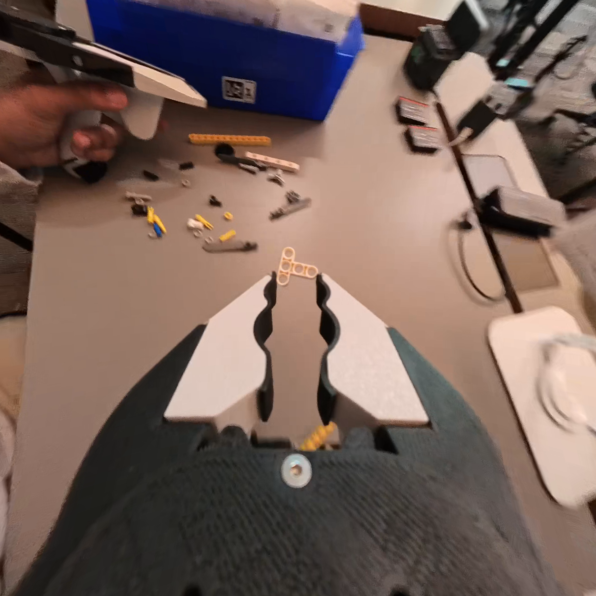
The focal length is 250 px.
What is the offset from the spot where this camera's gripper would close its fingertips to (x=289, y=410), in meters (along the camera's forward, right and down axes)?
(0.112, -0.009, 0.133)

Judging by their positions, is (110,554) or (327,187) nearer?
(110,554)

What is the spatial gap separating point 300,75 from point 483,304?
393 mm

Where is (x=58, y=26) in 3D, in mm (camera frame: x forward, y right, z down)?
(207, -198, -225)

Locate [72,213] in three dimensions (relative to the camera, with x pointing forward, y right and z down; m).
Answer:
(0.271, -0.245, -0.092)

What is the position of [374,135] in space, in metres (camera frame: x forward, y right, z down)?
(0.404, 0.124, -0.263)

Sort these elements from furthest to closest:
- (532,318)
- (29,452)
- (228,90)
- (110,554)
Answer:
(532,318) > (228,90) > (29,452) > (110,554)

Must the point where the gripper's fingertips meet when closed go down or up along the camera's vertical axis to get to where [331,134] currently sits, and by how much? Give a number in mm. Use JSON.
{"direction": "up", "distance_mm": 237}

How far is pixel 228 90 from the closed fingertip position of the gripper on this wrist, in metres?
0.33

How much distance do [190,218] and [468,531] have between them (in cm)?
33.0

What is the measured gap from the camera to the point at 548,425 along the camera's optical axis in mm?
320

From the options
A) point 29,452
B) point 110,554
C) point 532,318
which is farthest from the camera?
point 532,318

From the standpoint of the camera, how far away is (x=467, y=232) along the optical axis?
38.9cm

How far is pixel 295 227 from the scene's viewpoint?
1.073 feet

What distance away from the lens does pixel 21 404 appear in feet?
0.72

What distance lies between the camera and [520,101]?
39.7 centimetres

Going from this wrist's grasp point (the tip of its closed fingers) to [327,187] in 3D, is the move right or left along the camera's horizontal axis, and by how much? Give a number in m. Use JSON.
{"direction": "right", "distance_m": 0.042}

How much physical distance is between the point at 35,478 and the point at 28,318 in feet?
0.46

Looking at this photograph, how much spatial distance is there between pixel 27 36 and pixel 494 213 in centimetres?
54.8

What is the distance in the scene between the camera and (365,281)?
1.073 ft

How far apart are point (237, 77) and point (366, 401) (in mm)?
401

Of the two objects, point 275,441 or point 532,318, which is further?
point 532,318

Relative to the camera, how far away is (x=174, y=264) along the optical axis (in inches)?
11.05

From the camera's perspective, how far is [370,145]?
1.301 ft

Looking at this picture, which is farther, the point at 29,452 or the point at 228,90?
the point at 228,90

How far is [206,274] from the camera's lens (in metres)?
0.28

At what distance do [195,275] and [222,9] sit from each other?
0.27 meters
